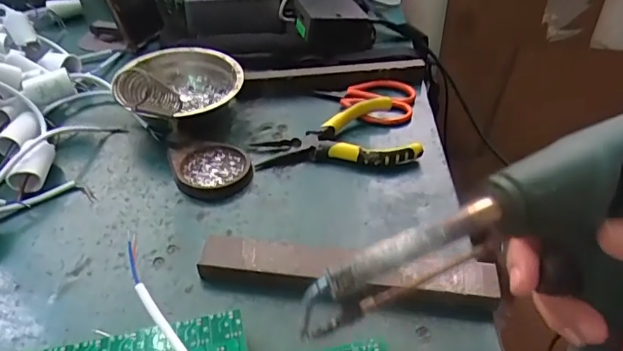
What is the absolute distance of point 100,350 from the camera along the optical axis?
296 millimetres

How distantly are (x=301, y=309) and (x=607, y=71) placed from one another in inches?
27.47

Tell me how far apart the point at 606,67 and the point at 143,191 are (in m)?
0.727

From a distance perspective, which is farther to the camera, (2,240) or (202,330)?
(2,240)

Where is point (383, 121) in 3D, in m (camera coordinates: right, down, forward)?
(0.073, -0.055, 0.490)

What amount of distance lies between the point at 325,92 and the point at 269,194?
0.513 ft

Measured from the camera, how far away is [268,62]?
561 millimetres

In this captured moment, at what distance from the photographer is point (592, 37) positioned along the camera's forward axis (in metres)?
0.732

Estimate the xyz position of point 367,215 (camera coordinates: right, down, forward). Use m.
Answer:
(0.047, 0.033, 0.399)

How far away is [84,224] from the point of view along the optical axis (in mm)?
398

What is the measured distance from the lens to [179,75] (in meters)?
0.535

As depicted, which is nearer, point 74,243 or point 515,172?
point 515,172

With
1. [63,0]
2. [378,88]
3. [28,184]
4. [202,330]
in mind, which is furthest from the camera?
[63,0]

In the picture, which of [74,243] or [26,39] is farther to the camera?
[26,39]

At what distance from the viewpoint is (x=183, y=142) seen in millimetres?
454

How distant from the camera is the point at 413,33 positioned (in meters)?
0.601

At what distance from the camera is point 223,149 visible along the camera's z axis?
1.498ft

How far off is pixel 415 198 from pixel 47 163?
1.067 ft

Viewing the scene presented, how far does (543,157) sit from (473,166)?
26.61 inches

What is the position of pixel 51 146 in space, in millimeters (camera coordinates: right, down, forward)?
(-240, -27, 445)

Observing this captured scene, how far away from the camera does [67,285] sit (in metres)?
0.352

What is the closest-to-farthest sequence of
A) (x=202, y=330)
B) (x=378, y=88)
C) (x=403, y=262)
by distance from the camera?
(x=403, y=262) → (x=202, y=330) → (x=378, y=88)

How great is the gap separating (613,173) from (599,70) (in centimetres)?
66.8
